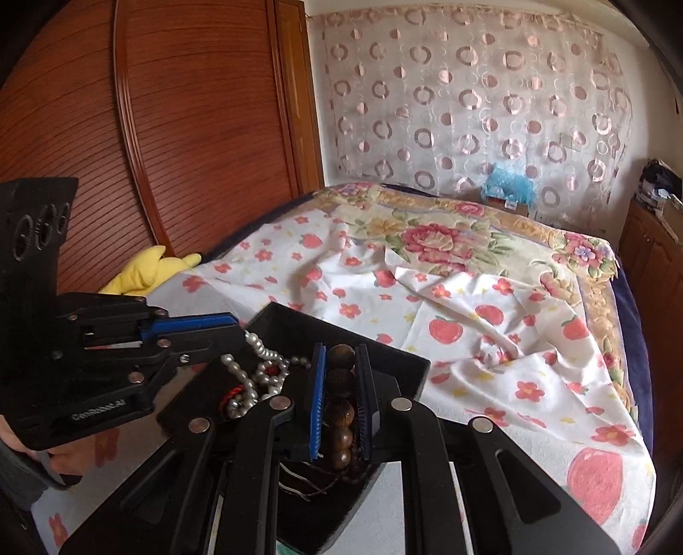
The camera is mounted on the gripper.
Seen from the camera, point (278, 187) lies at a depth of one hundred thirteen centimetres.
For point (212, 206) versus point (503, 136), closer to the camera is point (212, 206).
From the look of it, point (456, 436) is seven centimetres from the camera.
Depth-wise, of point (168, 117) and point (512, 97), the nearer is point (168, 117).
